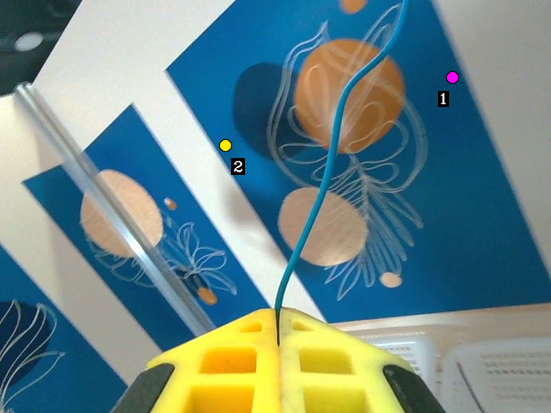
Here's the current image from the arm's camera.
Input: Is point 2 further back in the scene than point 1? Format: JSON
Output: {"result": true}
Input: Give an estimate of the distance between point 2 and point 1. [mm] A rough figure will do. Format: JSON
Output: {"result_mm": 382}
